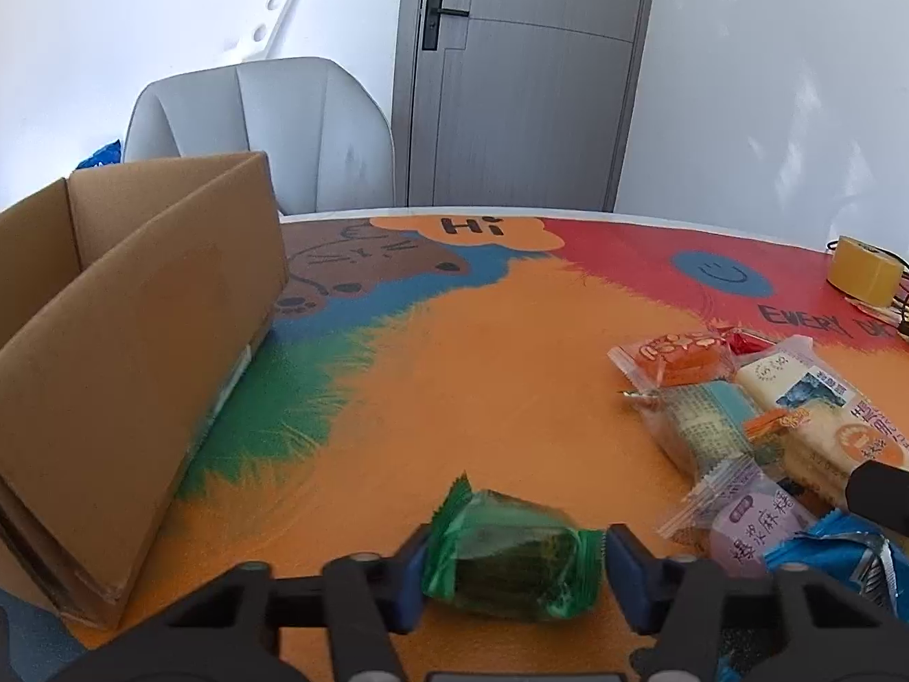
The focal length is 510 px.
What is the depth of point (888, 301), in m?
0.417
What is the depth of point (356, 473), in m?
0.190
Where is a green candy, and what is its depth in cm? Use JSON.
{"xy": [512, 560], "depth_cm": 13.0}
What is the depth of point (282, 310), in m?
0.278
